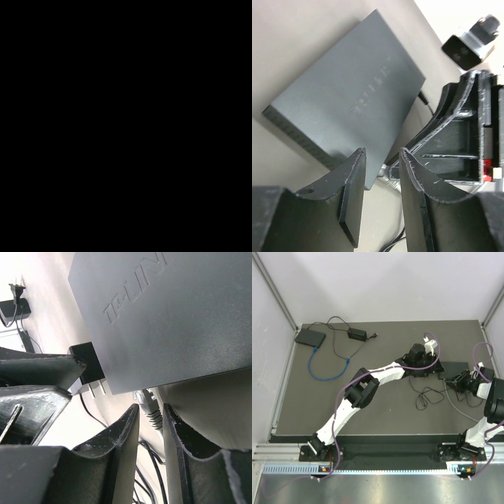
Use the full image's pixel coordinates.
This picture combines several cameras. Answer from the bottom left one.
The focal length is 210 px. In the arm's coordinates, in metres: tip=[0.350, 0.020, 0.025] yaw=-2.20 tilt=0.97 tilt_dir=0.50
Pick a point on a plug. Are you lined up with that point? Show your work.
Plug: at (145, 399)
Going straight down, the gripper lands at: (150, 407)
Offset right in the image ≈ -0.002 m
Offset up in the image ≈ 0.007 m
Image right, in the arm's axes = (cos(yaw), sin(yaw)) = (cos(-2.20), sin(-2.20)) = (-0.589, -0.808)
Image up, in the arm's axes = (-sin(yaw), cos(yaw)) = (0.808, -0.589)
Move = offset right * image right + offset up * image up = -0.002 * (-0.589, -0.808) + 0.007 * (0.808, -0.589) = (0.007, -0.003) m
New position = tip + move = (0.350, 0.020) + (0.007, -0.003) = (0.357, 0.017) m
Distance to move = sqrt(0.007^2 + (-0.003)^2) = 0.008 m
Lined up (within 0.02 m)? 0.008 < 0.02, so yes
